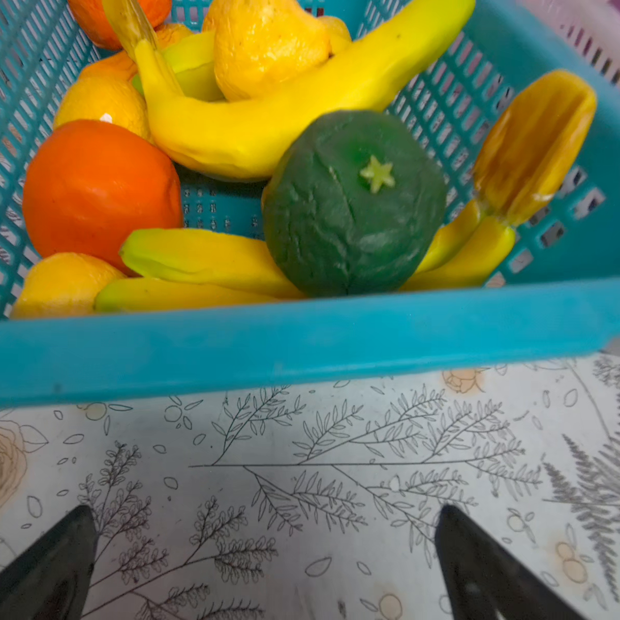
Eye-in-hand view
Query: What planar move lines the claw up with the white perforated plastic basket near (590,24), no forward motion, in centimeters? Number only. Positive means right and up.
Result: (15.4, 13.3)
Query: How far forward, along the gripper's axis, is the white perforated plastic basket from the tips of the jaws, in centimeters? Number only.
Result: 14.1
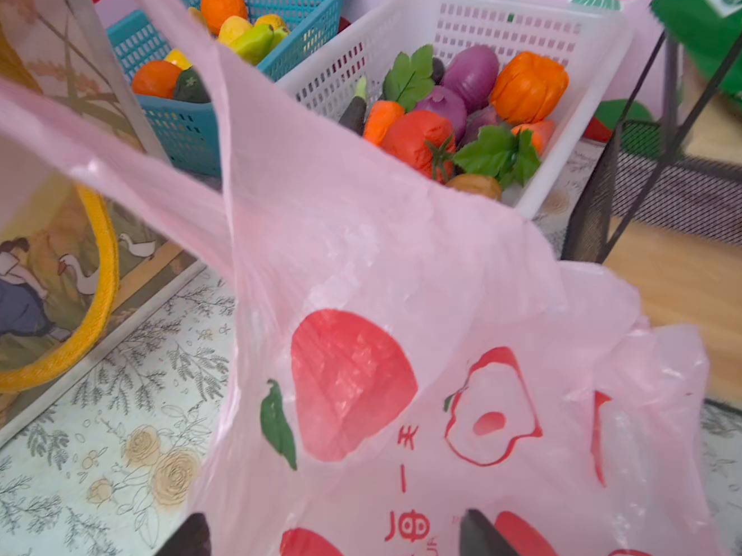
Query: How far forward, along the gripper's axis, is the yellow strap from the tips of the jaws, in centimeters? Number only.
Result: 16.7
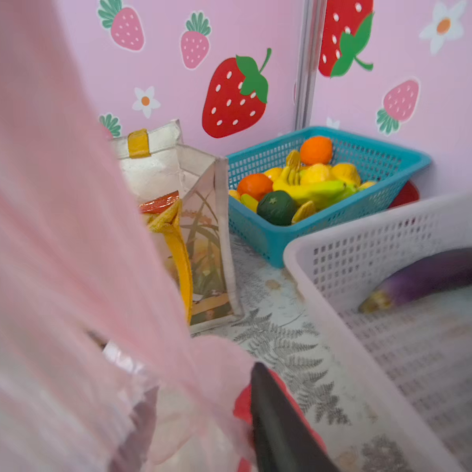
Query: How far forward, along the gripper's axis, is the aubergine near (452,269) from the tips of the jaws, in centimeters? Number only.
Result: 21.9
